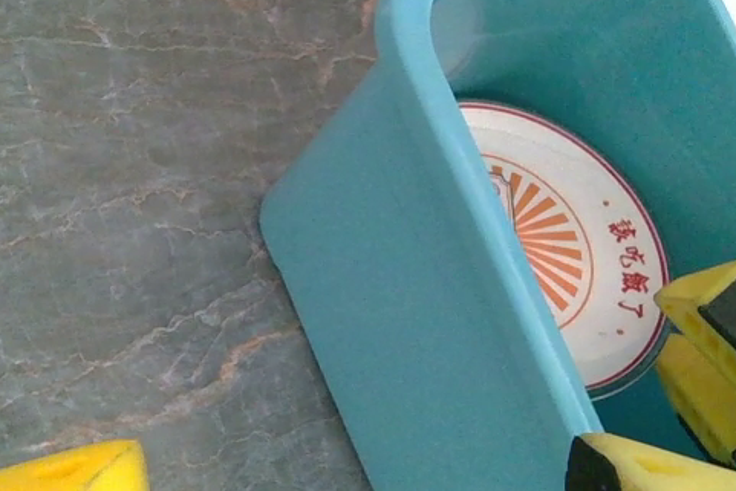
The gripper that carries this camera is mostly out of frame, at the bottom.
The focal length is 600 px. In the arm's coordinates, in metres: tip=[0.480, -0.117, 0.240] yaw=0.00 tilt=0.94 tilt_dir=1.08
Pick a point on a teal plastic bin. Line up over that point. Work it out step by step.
Teal plastic bin: at (605, 35)
Going straight down, the gripper lands at: (101, 461)
Offset right in the picture: about 0.203 m
Offset up in the picture: about 0.212 m
Picture right, in the arm's axes = (cos(yaw), sin(yaw)) = (cos(0.00), sin(0.00)) = (1.000, 0.000)
Picture up, in the arm's axes = (-sin(yaw), cos(yaw)) = (0.000, 1.000)
Move = offset right * picture right + offset up * picture up = 0.203 * (1.000, 0.000) + 0.212 * (0.000, 1.000) = (0.203, 0.212) m
Goal = tip + move = (0.480, -0.117) + (0.203, 0.212) = (0.683, 0.095) m
Length of the move = sqrt(0.203^2 + 0.212^2) = 0.294 m
Lined up before the move (within 0.02 m)? 0.294 >= 0.02, so no
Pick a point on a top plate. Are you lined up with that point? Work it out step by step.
Top plate: at (585, 228)
Going straight down, the gripper lands at: (101, 461)
Offset right in the picture: about 0.220 m
Offset up in the picture: about 0.119 m
Picture right, in the arm's axes = (cos(yaw), sin(yaw)) = (cos(0.00), sin(0.00)) = (1.000, 0.000)
Picture up, in the arm's axes = (-sin(yaw), cos(yaw)) = (0.000, 1.000)
Move = offset right * picture right + offset up * picture up = 0.220 * (1.000, 0.000) + 0.119 * (0.000, 1.000) = (0.220, 0.119) m
Goal = tip + move = (0.480, -0.117) + (0.220, 0.119) = (0.700, 0.002) m
Length of the move = sqrt(0.220^2 + 0.119^2) = 0.250 m
Lined up (within 0.02 m)? 0.250 >= 0.02, so no
